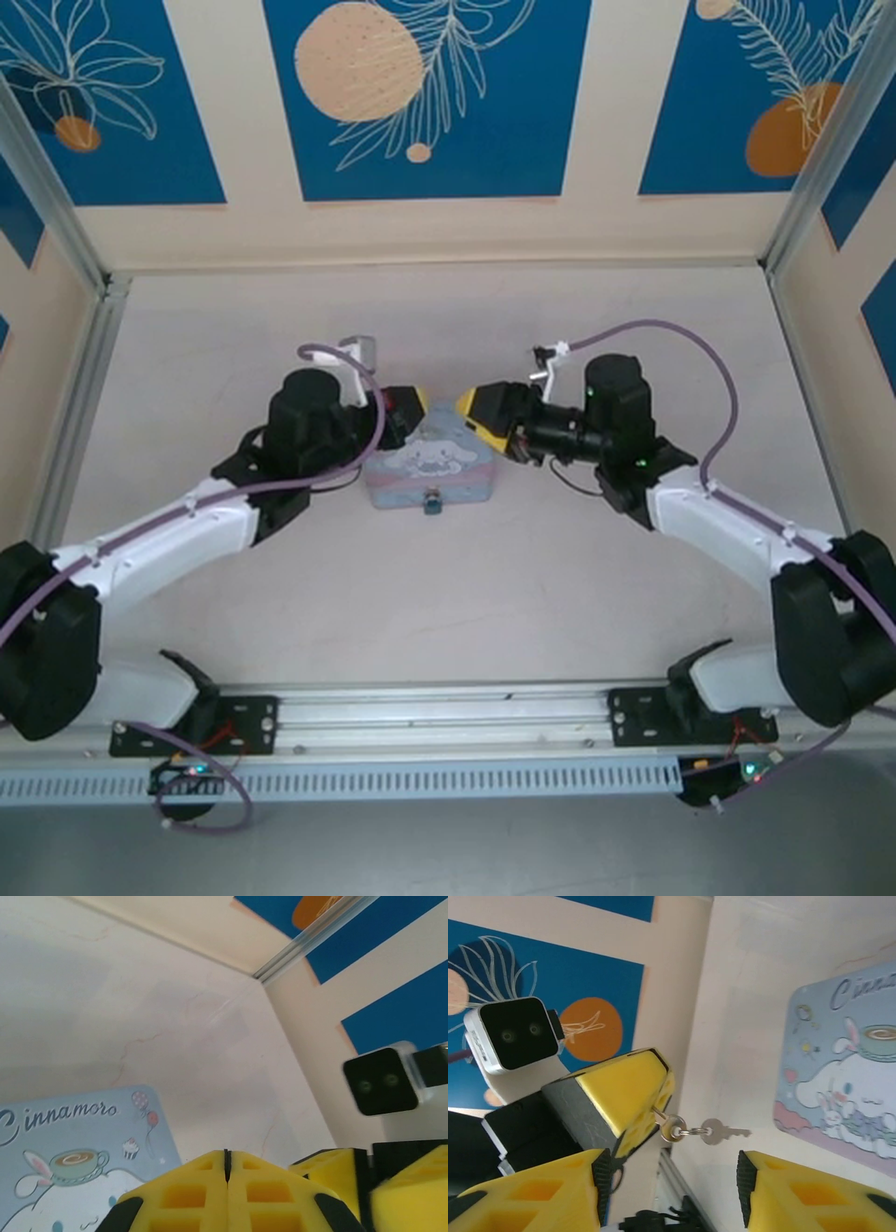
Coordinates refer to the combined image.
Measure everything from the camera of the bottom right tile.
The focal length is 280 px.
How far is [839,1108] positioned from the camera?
7.50 inches

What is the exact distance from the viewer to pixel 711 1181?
1.639 ft

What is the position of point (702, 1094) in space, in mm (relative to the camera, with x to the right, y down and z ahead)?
(69, 67, 582)

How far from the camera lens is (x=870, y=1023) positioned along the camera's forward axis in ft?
0.579

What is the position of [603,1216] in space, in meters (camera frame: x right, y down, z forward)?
(-0.021, 0.049, 0.087)

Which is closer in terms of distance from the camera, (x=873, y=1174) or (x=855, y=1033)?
(x=855, y=1033)

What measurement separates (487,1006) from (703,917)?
2.344ft

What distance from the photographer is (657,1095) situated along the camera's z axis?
141mm

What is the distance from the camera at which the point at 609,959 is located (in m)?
0.692

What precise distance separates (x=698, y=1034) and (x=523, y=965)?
0.444m

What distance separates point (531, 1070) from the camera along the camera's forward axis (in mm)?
187

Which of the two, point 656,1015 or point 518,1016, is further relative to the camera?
point 656,1015

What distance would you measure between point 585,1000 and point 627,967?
5.41 inches

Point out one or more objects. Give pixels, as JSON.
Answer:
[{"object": "key", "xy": [672, 1128]}]

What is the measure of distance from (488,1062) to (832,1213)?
0.591ft

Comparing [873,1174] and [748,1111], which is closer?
[873,1174]

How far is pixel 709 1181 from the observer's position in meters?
0.508

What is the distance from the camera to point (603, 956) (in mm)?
687
